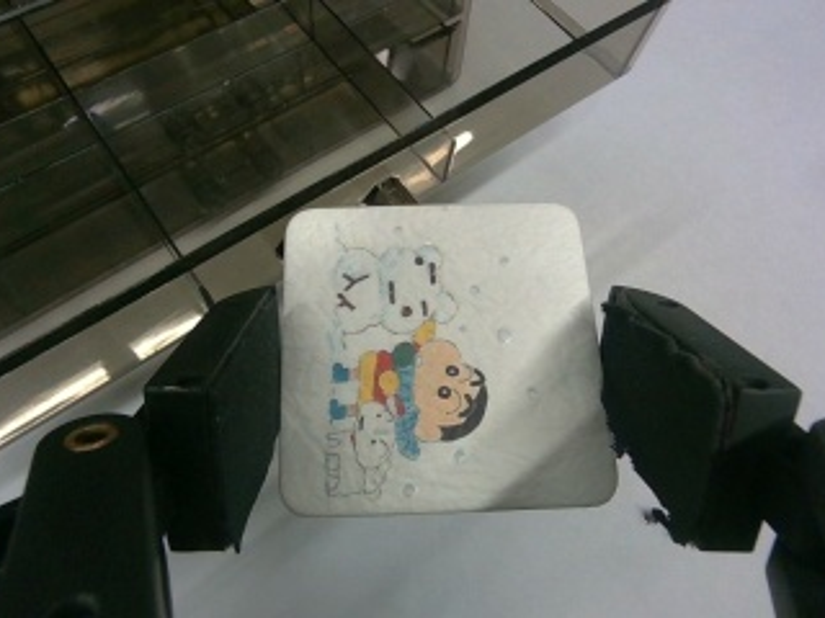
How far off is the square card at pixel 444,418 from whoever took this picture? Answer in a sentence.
Seen from the camera, the square card at pixel 444,418 lies at a depth of 0.086 metres.
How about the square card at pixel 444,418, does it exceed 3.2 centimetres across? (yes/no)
yes
